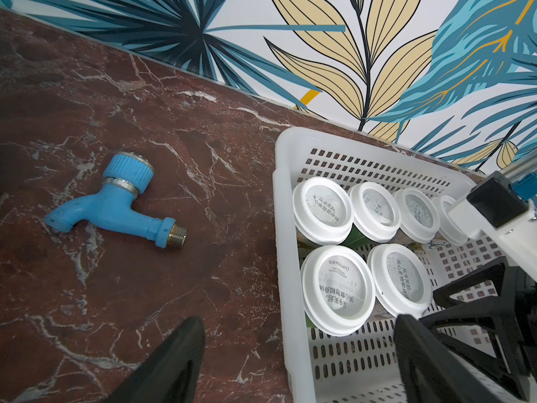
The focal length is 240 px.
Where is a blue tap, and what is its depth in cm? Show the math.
Pixel: (114, 212)
Edges: (114, 231), (127, 152)
Span in pixels = √((127 − 114)² + (231 − 152)²) = 80 px
Physical span ≈ 7.1 cm
Depth = focal length × physical span / span in pixels = 240 × 7.1 / 80 = 21.3 cm
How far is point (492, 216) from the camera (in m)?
0.189
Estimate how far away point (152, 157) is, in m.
0.288
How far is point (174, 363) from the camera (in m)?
0.074
